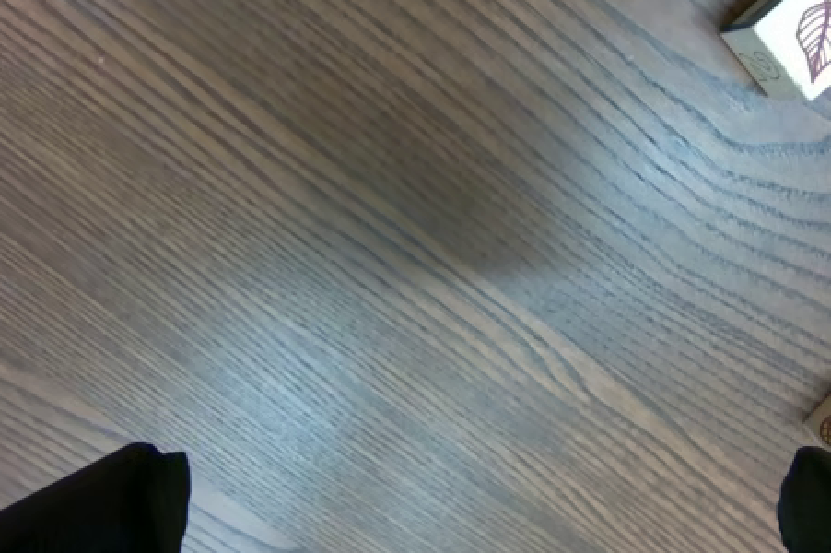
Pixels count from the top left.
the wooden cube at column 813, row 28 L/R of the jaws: right
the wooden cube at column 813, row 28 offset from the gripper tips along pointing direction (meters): 0.120
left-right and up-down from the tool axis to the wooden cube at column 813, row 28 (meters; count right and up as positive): (0.106, 0.059)
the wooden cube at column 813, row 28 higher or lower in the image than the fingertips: higher
